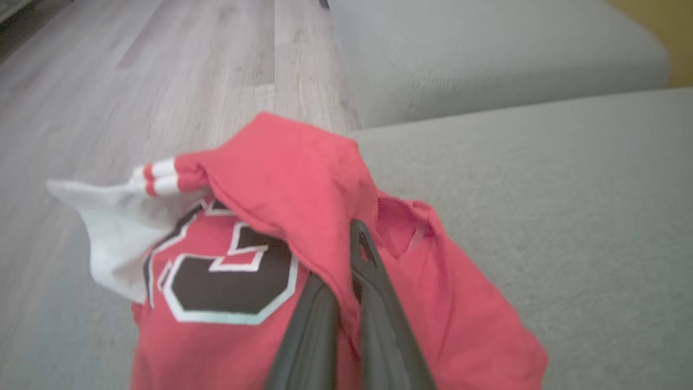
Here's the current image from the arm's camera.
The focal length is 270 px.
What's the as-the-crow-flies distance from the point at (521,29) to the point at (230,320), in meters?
0.604 m.

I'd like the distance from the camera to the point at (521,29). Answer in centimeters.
44.4 cm.

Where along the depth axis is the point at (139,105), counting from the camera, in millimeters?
967 mm.

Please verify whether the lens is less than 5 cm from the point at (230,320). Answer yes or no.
No.

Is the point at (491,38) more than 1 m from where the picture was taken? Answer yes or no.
No.

